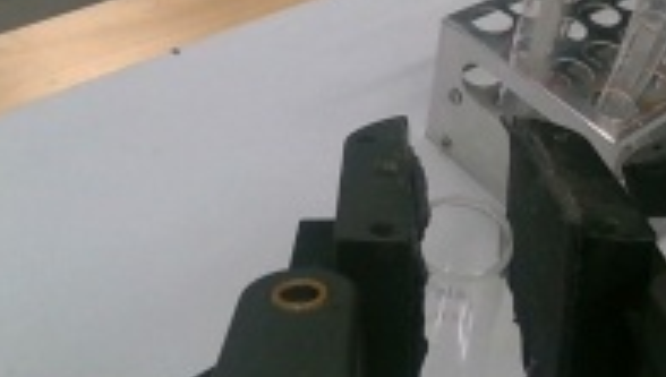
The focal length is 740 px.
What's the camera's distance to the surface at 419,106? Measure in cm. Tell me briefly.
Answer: The surface at 419,106 is at a depth of 40.1 cm.
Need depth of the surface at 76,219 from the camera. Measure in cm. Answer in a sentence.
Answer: The distance from the camera to the surface at 76,219 is 34.2 cm.
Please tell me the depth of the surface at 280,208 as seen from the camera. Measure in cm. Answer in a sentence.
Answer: Looking through the camera, the surface at 280,208 is about 34.7 cm away.
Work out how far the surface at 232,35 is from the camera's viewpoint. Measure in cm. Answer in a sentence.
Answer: From the viewpoint of this photo, the surface at 232,35 is 44.2 cm away.
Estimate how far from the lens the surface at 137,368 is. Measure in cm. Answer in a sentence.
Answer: The camera sees the surface at 137,368 at a depth of 29.0 cm.
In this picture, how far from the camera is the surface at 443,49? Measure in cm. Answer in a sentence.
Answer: By my estimate, the surface at 443,49 is 33.9 cm from the camera.
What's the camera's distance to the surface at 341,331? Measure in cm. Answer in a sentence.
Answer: The camera sees the surface at 341,331 at a depth of 6.7 cm.
